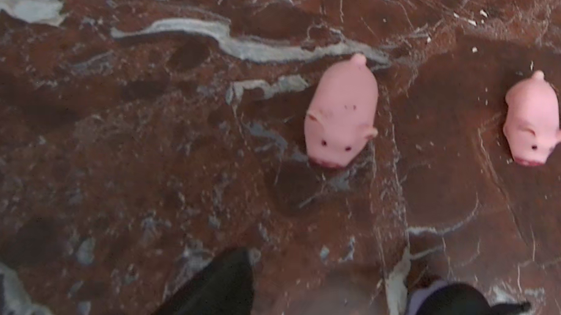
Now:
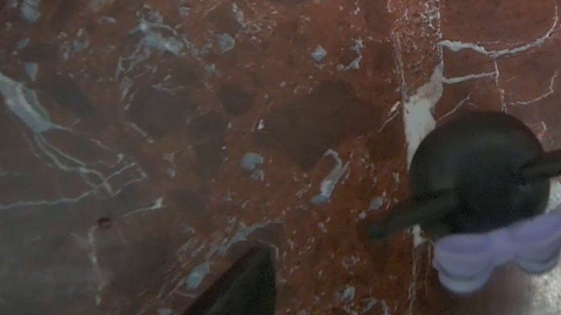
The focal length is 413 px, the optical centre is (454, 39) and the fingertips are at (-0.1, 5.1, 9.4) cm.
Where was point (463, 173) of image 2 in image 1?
out of view
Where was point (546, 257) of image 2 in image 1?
out of view
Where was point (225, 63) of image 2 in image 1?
[254, 272]
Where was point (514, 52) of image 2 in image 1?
[454, 228]
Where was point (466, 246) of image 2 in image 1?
out of view
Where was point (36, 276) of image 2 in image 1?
out of view
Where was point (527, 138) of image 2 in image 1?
[479, 297]
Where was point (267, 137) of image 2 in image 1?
out of view
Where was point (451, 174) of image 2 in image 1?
out of view
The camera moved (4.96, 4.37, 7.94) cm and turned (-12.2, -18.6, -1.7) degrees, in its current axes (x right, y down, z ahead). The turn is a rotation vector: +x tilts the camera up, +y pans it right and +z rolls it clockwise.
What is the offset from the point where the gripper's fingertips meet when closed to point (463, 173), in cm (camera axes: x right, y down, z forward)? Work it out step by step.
In image 1: out of view, so can't triangulate
Depth by eye ≈ 9.5 cm
Right of the camera ≈ 0.2 cm
Down from the camera ≈ 2.9 cm
From the fingertips = (right, down, depth) − fingertips = (0.2, 2.9, 9.5) − (-0.1, 5.1, 9.4) = (0.3, -2.2, 0.1) cm
Is that point where the fingertips would close? no
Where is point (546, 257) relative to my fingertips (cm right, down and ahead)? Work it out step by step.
In image 1: out of view, so can't triangulate
Depth by eye ≈ 9.0 cm
Right of the camera ≈ 2.0 cm
Down from the camera ≈ 4.5 cm
From the fingertips = (right, down, depth) − fingertips = (2.0, 4.5, 9.0) − (-0.1, 5.1, 9.4) = (2.1, -0.6, -0.4) cm
Is that point where the fingertips would close? maybe
